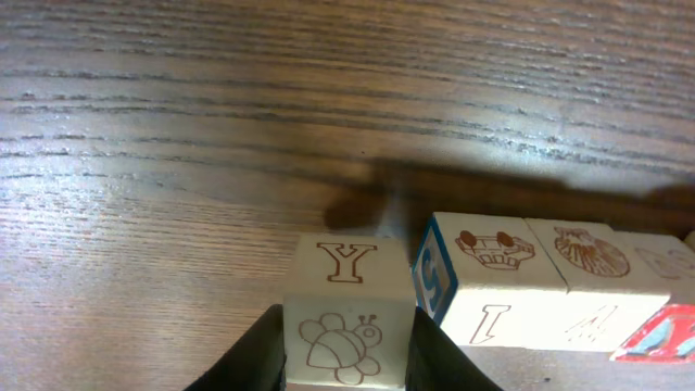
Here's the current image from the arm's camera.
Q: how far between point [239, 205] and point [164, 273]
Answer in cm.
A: 4.4 centimeters.
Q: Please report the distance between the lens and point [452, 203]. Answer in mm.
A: 111 millimeters.
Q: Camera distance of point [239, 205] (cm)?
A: 10.8 centimeters.
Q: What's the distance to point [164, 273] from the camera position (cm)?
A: 12.5 centimeters.
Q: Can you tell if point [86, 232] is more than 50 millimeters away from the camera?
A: Yes.
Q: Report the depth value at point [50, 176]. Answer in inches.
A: 3.9 inches.
